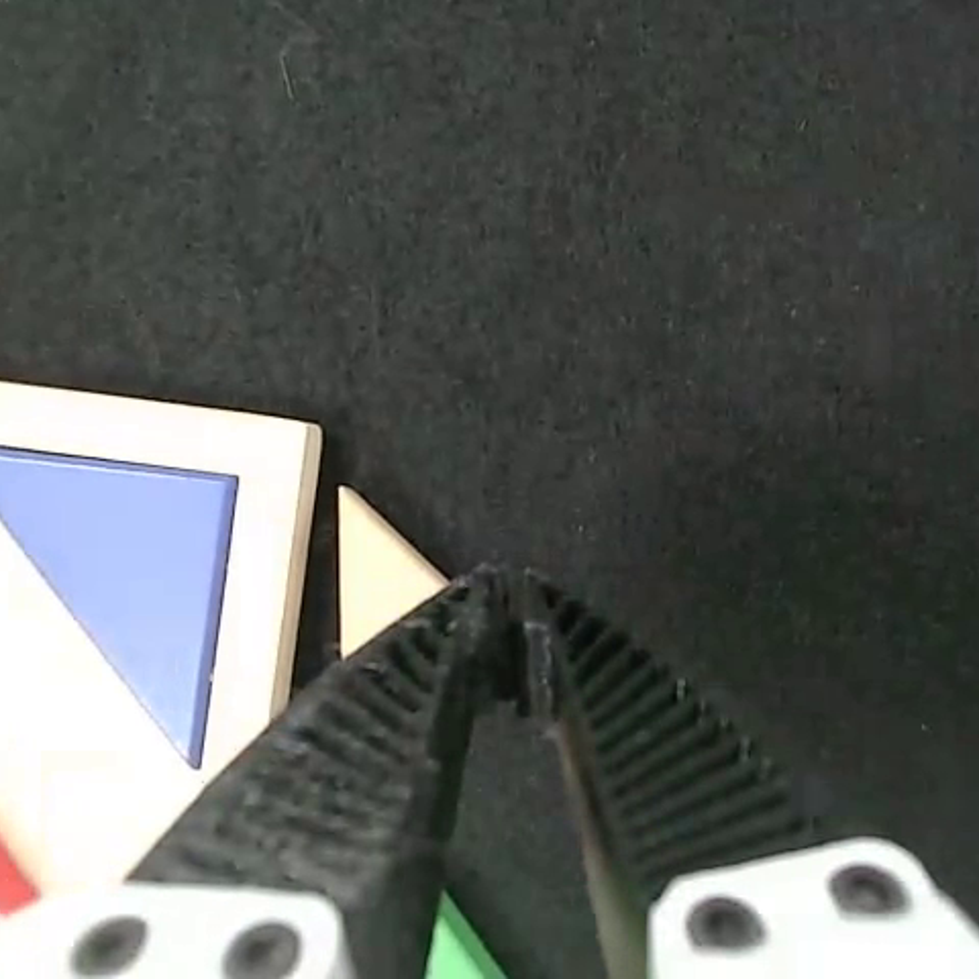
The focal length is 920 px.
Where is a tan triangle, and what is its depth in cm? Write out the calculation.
Location: (384, 576)
Opposite edges: (339, 571), (437, 571)
Span in the image = 437 − 339 = 98 px
Physical span ≈ 1.6 cm
Depth = focal length × physical span / span in the image = 920 × 1.6 / 98 = 15.0 cm
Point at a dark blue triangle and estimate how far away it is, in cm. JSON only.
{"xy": [127, 539], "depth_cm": 15.7}
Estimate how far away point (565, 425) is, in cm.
16.2
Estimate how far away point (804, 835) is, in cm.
8.6
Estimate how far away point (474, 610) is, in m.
0.119
